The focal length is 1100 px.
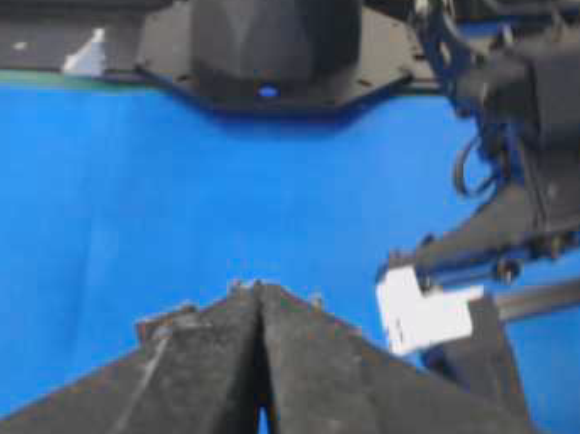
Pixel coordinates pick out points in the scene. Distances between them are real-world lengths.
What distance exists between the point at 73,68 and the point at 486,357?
1.626 ft

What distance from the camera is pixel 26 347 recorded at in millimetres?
565

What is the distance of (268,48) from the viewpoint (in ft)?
2.524

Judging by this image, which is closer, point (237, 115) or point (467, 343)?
point (467, 343)

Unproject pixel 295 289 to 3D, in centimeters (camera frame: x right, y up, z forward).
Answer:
(0.3, -4.0, 60.9)

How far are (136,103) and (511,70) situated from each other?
0.431m

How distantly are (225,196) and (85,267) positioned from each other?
0.108 m

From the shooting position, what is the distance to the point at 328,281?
0.616 m

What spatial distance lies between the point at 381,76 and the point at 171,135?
15.9 cm

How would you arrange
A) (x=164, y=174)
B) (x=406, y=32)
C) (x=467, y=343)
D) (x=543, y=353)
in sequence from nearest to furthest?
(x=467, y=343) < (x=543, y=353) < (x=164, y=174) < (x=406, y=32)

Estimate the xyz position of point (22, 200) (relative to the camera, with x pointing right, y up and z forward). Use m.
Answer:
(-0.166, 0.011, 0.683)

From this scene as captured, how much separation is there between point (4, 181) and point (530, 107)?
401mm

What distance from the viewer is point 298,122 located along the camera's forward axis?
0.767m

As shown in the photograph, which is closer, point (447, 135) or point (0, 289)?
point (0, 289)

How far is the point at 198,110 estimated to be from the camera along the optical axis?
781 mm

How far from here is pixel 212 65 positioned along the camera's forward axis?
0.797m

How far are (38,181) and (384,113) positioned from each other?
0.246 m

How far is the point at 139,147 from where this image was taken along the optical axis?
73.6cm

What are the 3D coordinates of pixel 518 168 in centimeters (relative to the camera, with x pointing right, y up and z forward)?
(8.8, 1.9, 42.9)

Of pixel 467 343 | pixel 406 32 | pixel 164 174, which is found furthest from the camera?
pixel 406 32

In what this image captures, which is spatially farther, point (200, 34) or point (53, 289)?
point (200, 34)

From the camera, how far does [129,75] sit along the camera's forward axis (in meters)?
0.827

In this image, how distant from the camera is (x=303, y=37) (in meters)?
0.767
